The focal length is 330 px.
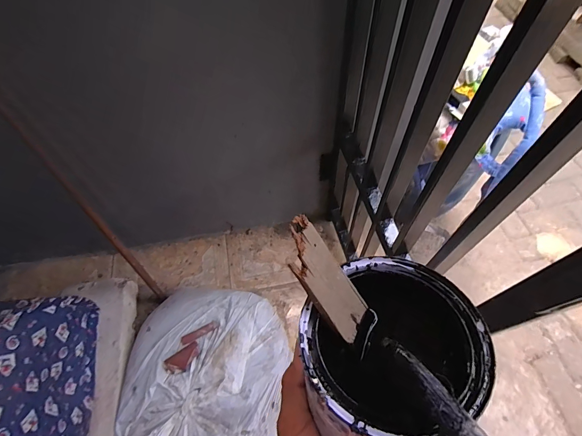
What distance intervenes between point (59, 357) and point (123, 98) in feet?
1.931

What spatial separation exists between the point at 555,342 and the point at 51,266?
186.0cm

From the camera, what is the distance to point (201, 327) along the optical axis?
3.052 ft

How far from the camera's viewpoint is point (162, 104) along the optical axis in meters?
0.761

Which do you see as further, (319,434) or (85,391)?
(85,391)

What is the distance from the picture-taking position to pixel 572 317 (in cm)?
121.8

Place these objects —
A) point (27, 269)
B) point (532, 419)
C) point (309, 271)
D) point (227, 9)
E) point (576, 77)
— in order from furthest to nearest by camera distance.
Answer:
1. point (576, 77)
2. point (27, 269)
3. point (532, 419)
4. point (227, 9)
5. point (309, 271)

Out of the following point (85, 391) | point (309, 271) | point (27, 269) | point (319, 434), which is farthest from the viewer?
point (27, 269)

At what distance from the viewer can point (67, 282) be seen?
46.76 inches

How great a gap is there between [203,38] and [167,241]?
0.699 meters

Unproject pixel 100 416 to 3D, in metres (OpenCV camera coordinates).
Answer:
(-0.494, 0.514, 0.852)

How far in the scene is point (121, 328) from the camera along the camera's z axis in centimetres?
96.0

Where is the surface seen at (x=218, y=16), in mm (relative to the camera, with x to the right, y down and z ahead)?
(-164, -459, 747)

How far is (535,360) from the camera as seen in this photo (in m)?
1.165

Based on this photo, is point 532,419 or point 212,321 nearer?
point 212,321

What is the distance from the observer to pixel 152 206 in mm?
1000

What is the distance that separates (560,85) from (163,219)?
2.334 meters

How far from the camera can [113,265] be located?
116.0cm

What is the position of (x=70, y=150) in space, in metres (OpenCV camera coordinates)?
(-0.458, -0.140, 0.683)

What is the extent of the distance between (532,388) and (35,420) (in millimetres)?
1407

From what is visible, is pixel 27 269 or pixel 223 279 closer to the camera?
pixel 223 279

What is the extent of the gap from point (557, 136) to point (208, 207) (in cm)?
98.9

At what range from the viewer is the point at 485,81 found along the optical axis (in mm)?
302
